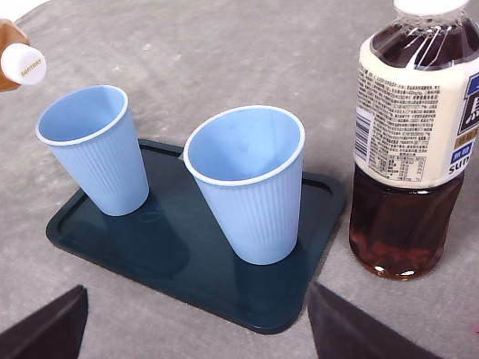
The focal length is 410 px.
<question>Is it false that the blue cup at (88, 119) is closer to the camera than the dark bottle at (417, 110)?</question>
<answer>Yes</answer>
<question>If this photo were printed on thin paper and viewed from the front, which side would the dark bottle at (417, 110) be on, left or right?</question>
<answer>Right</answer>
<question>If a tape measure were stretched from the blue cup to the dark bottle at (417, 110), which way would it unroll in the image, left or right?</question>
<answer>Right</answer>
